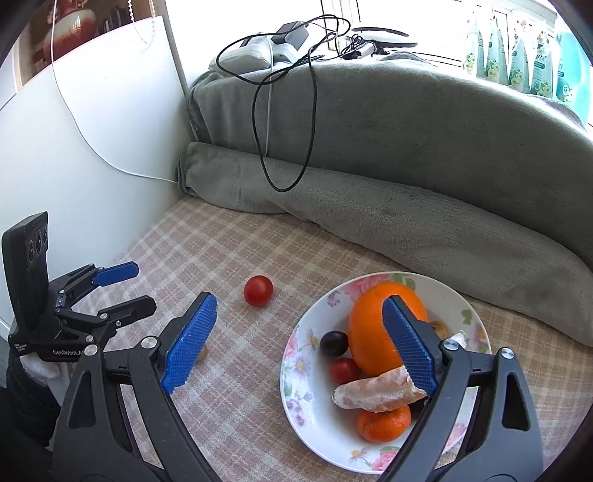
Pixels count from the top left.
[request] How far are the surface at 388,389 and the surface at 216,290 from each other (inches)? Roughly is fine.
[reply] around 9 inches
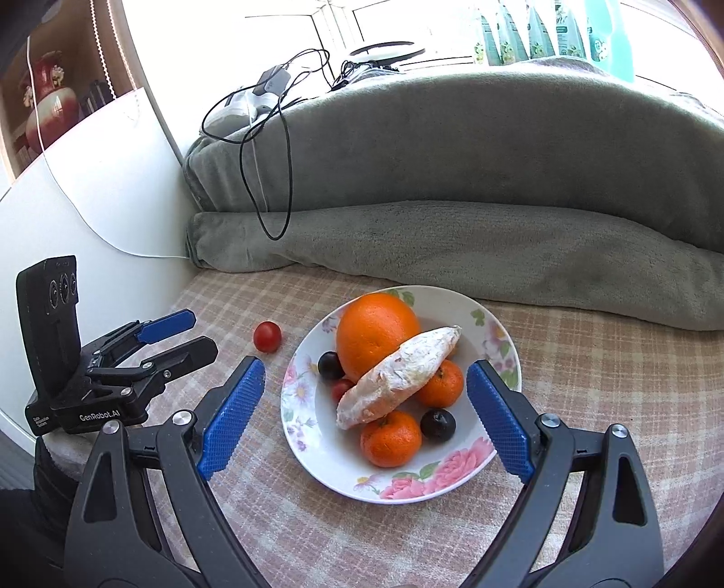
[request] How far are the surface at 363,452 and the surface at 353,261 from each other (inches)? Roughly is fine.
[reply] around 8 inches
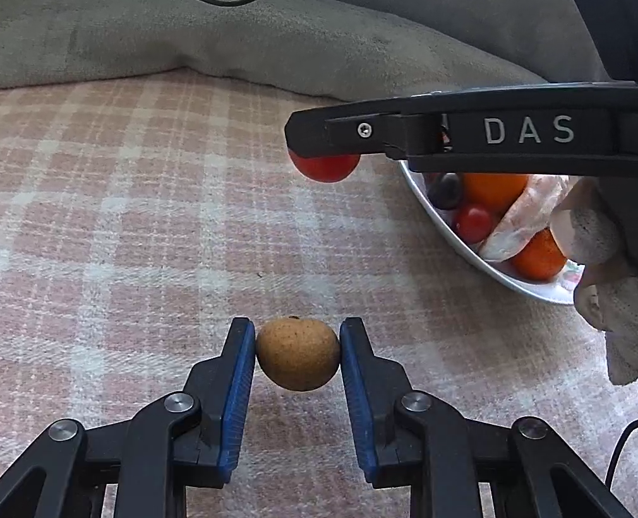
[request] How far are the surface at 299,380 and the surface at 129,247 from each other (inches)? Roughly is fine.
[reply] around 4 inches
